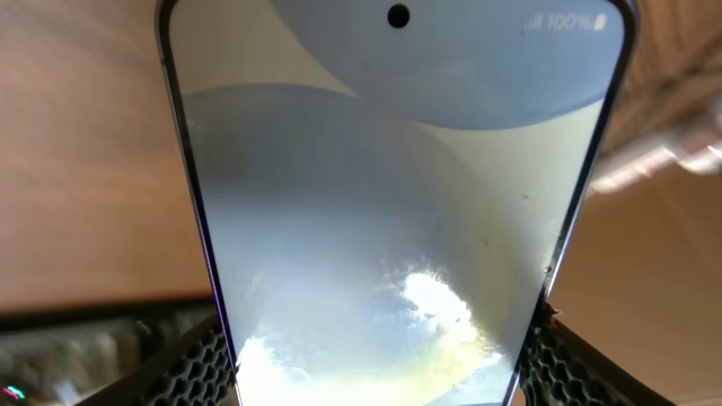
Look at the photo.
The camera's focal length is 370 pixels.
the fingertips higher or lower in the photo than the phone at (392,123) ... lower
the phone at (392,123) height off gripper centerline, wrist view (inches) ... up by 2
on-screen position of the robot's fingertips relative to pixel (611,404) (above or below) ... above
